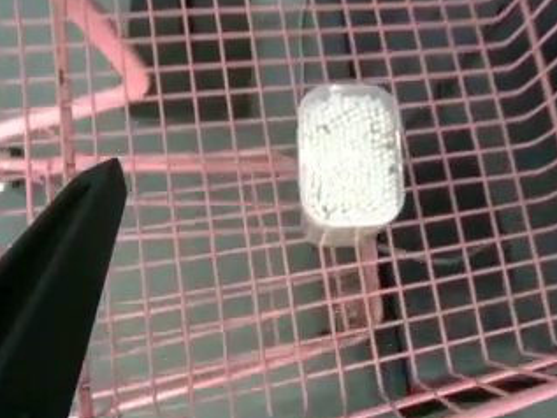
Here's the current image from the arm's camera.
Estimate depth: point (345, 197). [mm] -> Roughly 332 millimeters.
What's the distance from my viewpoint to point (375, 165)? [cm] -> The depth is 34 centimeters.
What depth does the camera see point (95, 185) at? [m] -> That's 0.12 meters.
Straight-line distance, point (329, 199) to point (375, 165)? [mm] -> About 33 millimeters.
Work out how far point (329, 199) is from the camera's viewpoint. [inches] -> Somewhere near 13 inches.
